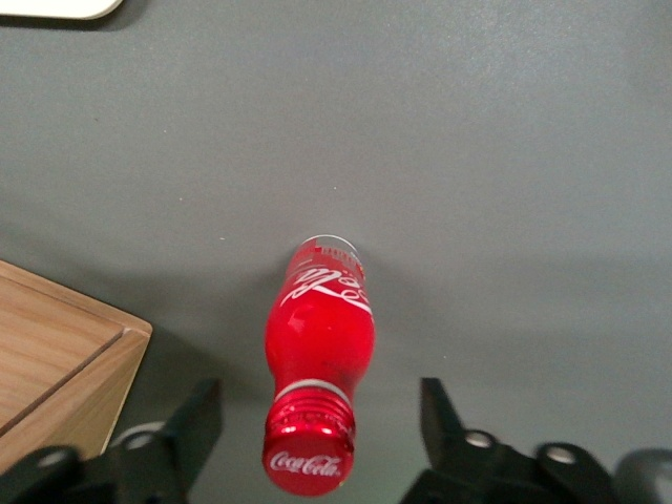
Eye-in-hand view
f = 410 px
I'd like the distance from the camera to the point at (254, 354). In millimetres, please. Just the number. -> 310
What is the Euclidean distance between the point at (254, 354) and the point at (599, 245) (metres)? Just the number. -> 0.271
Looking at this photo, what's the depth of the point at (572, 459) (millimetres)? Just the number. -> 89
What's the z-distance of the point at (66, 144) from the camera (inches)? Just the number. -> 10.5
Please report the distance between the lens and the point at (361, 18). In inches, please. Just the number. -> 9.9
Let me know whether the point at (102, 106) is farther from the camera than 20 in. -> no
